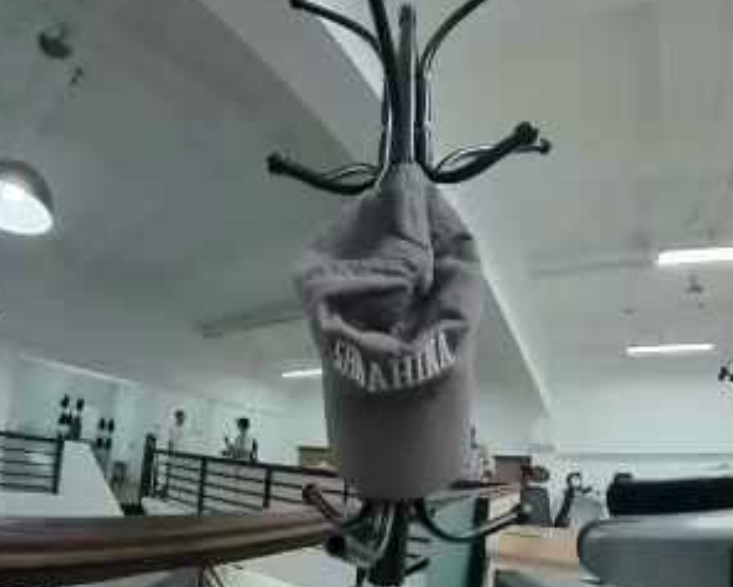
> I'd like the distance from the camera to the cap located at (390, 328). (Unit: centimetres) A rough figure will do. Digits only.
24
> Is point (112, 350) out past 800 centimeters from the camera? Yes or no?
no
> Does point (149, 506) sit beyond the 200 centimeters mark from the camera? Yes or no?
yes
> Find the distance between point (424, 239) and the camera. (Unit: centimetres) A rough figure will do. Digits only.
28
